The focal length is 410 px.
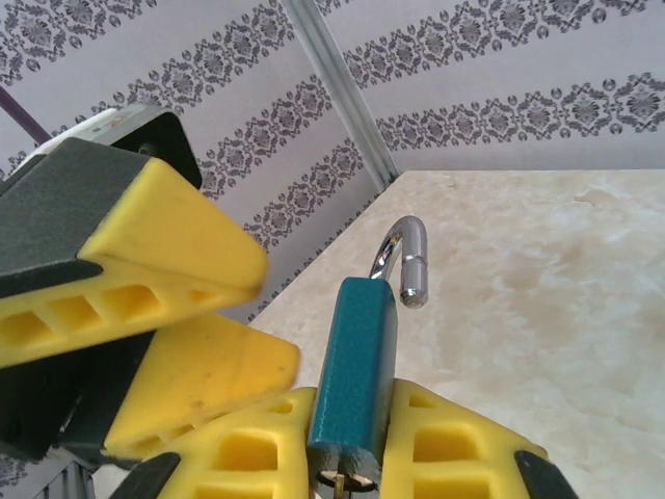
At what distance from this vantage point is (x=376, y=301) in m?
0.084

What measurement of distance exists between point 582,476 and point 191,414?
0.285m

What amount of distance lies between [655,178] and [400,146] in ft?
1.382

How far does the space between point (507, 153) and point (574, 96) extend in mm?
133

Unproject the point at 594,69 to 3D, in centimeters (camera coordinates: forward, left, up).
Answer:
(46.2, -30.0, 21.1)

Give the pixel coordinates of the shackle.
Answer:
[406,254]

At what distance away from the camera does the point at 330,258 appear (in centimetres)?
68.4

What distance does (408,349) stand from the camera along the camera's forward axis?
0.447 metres

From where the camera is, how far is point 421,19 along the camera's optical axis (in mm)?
572

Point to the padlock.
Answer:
(358, 364)

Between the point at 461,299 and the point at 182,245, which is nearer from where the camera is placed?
the point at 182,245

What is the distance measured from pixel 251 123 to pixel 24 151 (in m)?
0.322

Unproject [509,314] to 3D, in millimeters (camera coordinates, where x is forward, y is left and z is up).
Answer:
(414, -180, -62)

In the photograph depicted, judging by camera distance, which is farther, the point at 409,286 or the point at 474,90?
the point at 474,90

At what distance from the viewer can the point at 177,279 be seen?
8.6cm

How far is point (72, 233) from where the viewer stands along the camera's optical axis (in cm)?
8.0

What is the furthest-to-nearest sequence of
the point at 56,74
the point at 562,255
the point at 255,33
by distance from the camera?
the point at 255,33 → the point at 56,74 → the point at 562,255

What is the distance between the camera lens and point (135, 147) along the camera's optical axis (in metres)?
0.159

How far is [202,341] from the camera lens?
0.145m
